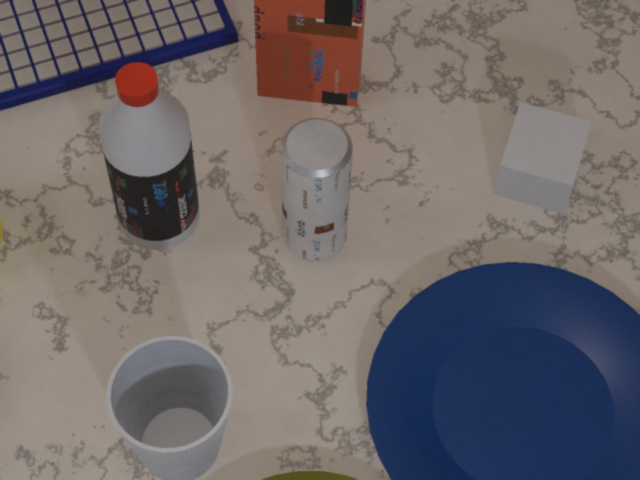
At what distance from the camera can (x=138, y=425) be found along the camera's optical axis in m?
1.01

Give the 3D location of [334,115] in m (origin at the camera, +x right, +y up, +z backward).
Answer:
(0.013, 0.108, -1.181)

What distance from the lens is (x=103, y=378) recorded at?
105.5 centimetres

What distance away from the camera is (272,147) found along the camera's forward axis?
1.16m

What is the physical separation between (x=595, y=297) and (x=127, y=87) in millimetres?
404

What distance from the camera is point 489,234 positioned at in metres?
1.12

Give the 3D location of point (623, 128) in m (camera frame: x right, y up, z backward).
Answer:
(0.262, 0.096, -1.179)

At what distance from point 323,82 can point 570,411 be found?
0.34 m

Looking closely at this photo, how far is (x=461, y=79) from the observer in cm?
120.2

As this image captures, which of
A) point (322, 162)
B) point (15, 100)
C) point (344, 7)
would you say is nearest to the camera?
point (322, 162)

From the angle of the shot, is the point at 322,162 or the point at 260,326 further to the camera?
the point at 260,326

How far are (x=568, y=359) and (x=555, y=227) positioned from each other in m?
0.12

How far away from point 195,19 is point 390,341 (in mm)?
354

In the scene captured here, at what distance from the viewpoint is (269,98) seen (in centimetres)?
118.9

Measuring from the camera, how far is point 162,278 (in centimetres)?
109.9

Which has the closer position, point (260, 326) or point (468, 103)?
point (260, 326)

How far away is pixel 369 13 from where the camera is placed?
4.059 feet
